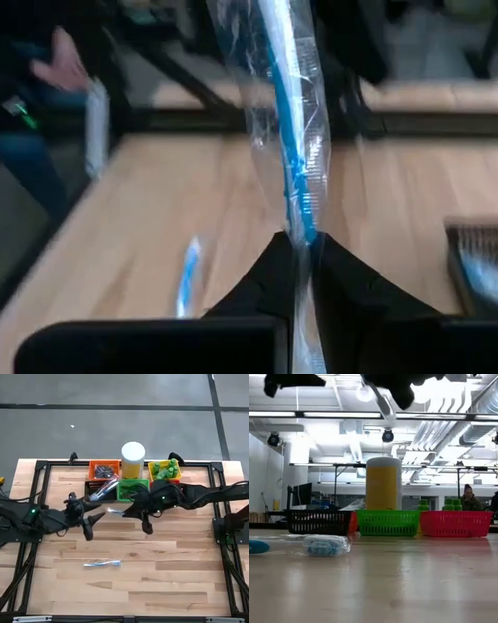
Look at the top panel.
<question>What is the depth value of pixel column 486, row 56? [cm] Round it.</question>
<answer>219</answer>
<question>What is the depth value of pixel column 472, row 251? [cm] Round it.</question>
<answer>35</answer>
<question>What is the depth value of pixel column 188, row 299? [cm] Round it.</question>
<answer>38</answer>
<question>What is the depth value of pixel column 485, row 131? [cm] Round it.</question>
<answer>51</answer>
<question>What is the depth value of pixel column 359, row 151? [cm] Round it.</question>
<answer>53</answer>
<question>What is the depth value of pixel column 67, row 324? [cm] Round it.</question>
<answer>4</answer>
